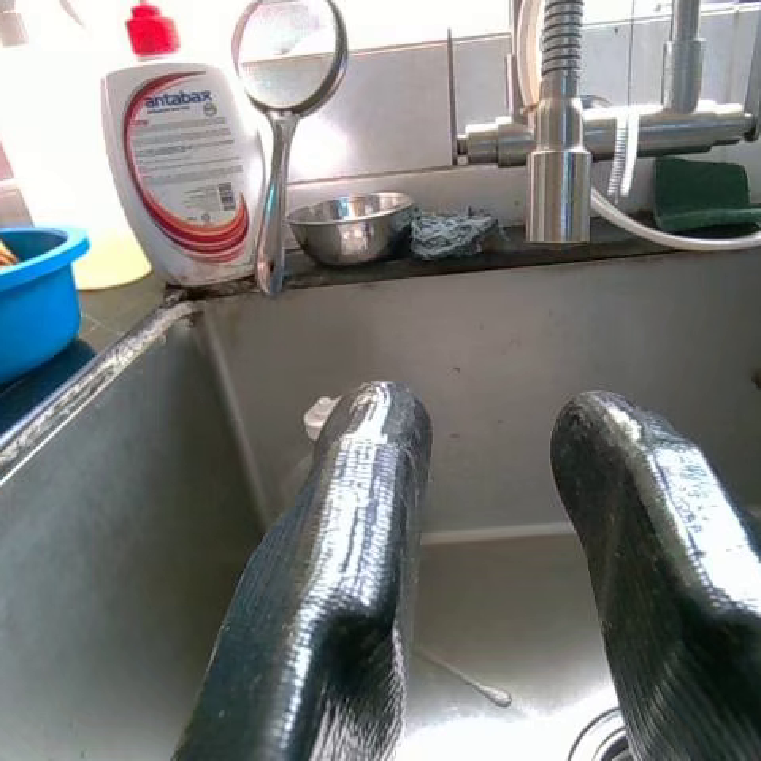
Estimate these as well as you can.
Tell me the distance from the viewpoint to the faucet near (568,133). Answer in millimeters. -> 224 millimeters
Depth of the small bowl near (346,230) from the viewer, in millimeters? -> 405 millimeters
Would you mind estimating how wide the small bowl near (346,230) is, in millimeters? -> 77 millimeters
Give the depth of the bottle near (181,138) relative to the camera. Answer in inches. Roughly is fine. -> 15 inches
